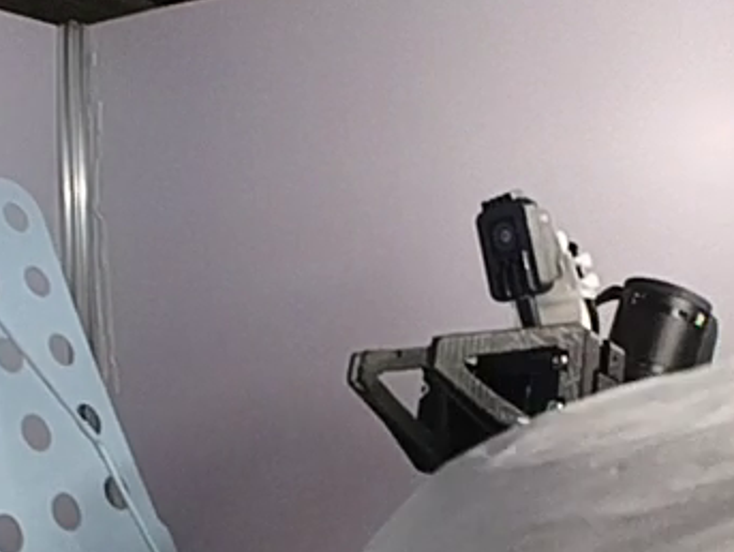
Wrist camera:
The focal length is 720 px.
So how far away from us is point (349, 142) in this picture, in cm? Answer in JSON. -> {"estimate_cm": 79.7}
Let me know the depth of point (264, 478). I need it in cm. Answer in JSON. -> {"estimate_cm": 86.9}
How far away does point (531, 101) sit from the point where this was shot, in cm? Answer in JSON. -> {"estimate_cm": 72.9}
